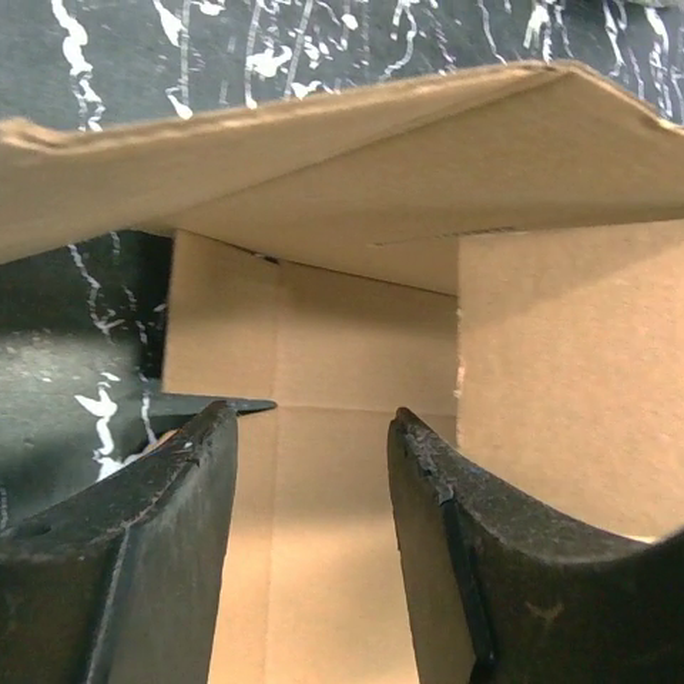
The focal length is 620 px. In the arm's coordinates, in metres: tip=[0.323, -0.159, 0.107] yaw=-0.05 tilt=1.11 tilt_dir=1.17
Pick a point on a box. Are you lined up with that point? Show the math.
Box: pixel (533, 274)
Spot straight below the gripper: (172, 421)
Offset right in the image ≈ 0.016 m
Offset up in the image ≈ 0.028 m
Image right, in the arm's axes = (cos(yaw), sin(yaw)) = (cos(-0.05), sin(-0.05)) = (0.999, -0.050)
Image up, in the arm's axes = (-sin(yaw), cos(yaw)) = (0.050, 0.999)
Move = offset right × image right + offset up × image up = 0.016 × (0.999, -0.050) + 0.028 × (0.050, 0.999) = (0.017, 0.027) m
Goal = tip + move = (0.323, -0.159) + (0.017, 0.027) = (0.340, -0.132) m
Distance to move = √(0.017² + 0.027²) = 0.032 m
Lined up (within 0.02 m)? 0.032 ≥ 0.02, so no
